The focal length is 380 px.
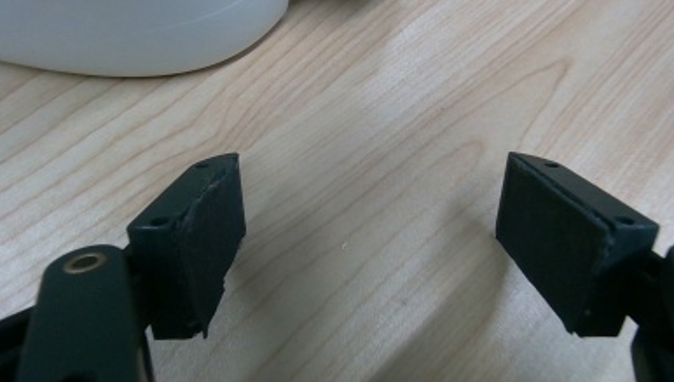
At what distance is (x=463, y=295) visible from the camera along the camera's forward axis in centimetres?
9.9

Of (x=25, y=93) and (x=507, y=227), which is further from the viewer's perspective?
(x=25, y=93)

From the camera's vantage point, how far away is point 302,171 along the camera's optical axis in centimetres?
11.4

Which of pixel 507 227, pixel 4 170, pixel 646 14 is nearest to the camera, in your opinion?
pixel 507 227

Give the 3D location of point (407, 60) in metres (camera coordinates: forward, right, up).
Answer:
(0.131, 0.025, 0.046)

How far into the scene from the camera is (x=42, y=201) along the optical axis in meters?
0.110

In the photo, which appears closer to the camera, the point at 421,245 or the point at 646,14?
the point at 421,245

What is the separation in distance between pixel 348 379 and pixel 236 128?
7.9 cm

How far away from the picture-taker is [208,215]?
2.95 inches

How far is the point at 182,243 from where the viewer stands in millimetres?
65

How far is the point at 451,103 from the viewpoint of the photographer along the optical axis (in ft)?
0.407

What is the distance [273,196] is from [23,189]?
0.072 metres

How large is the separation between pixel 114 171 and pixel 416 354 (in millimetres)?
99

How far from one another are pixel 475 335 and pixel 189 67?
0.382ft

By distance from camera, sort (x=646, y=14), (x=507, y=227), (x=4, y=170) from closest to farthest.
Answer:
(x=507, y=227) → (x=4, y=170) → (x=646, y=14)

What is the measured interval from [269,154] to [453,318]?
0.228 ft

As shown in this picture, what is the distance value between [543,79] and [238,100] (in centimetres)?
10.4

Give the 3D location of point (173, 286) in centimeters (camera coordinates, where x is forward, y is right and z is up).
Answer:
(6.7, -2.8, -1.7)

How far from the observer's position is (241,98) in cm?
12.4

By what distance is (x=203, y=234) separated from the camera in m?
0.073

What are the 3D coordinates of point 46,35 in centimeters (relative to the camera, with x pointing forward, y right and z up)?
(11.1, -8.4, 4.5)

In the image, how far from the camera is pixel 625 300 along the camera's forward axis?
66mm
